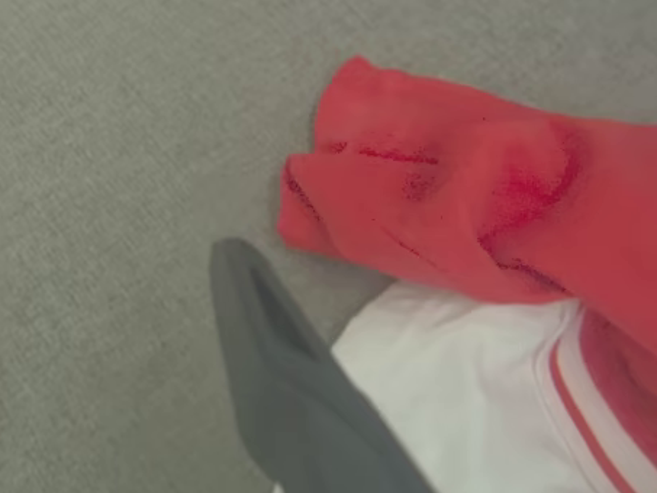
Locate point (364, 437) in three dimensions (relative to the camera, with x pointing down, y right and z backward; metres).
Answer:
(0.020, 0.003, -0.080)

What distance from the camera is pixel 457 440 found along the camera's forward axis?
22.6cm

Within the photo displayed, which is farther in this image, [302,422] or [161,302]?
[161,302]

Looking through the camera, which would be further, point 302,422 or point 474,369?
point 474,369

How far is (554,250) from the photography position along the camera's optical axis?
8.42 inches

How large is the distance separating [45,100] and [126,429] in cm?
13.7

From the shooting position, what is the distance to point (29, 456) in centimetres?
21.1

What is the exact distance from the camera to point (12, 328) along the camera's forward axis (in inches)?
8.87

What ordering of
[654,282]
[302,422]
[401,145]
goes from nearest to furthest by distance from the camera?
[302,422]
[654,282]
[401,145]

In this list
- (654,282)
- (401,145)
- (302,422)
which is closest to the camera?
(302,422)

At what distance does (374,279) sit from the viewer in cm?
25.5

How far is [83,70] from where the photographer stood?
0.906ft

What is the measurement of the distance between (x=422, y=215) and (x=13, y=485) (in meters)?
0.147

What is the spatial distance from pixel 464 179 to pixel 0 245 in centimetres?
15.4

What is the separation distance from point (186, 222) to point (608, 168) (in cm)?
12.7

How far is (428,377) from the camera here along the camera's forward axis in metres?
0.226

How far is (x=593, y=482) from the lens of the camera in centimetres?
22.7

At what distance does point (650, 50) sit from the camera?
1.027ft

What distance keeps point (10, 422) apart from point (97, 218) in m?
0.078

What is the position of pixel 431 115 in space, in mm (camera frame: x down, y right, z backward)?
(-47, 35, -270)

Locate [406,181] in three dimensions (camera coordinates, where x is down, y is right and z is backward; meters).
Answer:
(-0.020, 0.023, -0.234)

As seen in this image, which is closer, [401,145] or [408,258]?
[408,258]

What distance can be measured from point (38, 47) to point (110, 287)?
120mm
